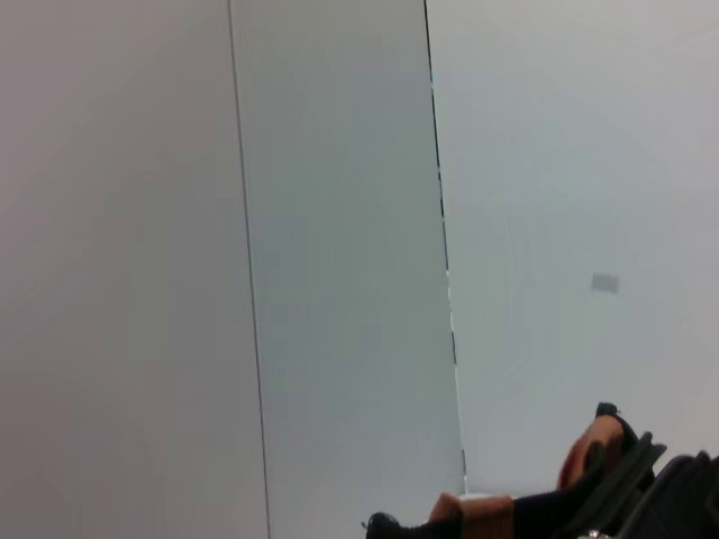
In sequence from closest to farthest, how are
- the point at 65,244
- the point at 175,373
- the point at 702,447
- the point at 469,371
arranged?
the point at 65,244, the point at 175,373, the point at 702,447, the point at 469,371

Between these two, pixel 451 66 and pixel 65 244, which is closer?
pixel 65 244

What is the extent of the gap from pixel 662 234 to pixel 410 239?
289 mm

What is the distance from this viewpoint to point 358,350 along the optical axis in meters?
0.732

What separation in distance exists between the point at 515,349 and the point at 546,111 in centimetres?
30.1

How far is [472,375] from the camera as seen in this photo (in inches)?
35.86

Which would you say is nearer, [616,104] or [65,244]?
[65,244]

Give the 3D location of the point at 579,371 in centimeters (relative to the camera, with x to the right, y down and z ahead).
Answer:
(28.0, 12.2, 84.8)

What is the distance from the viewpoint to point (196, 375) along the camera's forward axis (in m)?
0.537

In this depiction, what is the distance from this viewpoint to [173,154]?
0.531 meters

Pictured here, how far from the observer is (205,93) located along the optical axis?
564 millimetres

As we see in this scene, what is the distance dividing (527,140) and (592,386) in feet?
1.030

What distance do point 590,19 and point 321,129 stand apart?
365mm

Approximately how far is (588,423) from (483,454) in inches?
5.62

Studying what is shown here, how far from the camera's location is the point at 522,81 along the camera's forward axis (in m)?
0.853

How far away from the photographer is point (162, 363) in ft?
1.676

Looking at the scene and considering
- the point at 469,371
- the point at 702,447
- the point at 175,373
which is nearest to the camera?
the point at 175,373

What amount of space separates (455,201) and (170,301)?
487 mm

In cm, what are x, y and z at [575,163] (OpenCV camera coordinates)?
(27.1, -13.2, 83.4)

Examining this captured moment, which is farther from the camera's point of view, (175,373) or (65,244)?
(175,373)

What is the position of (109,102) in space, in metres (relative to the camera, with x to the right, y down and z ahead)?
(-0.170, -0.120, 0.485)

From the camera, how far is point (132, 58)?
0.504 m

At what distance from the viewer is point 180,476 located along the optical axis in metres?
0.518
